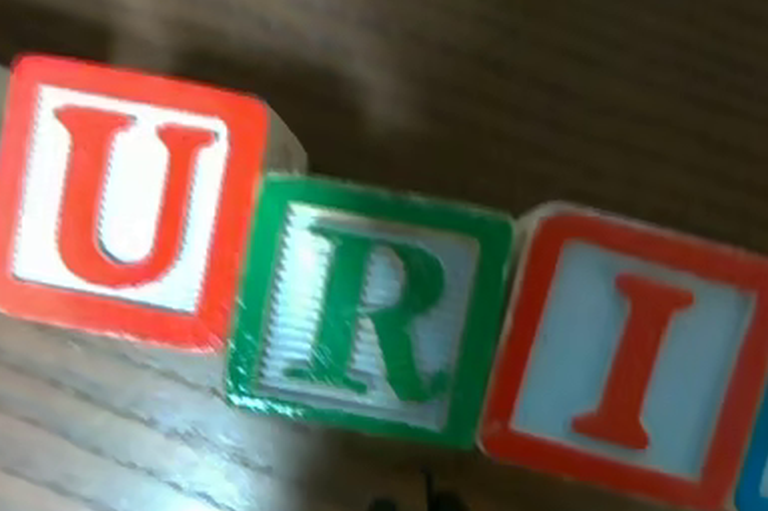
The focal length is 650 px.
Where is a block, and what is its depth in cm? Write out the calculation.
Pixel: (377, 263)
Endpoints: (241, 285), (495, 334)
Size in the image = √((495 − 241)² + (334 − 285)²) = 259 px
Physical size ≈ 2.9 cm
Distance from the camera = focal length × physical size ÷ size in the image = 650 × 2.9 ÷ 259 = 7.3 cm
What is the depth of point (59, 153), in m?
0.073
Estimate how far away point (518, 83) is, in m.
0.103
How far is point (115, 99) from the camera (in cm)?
7.3
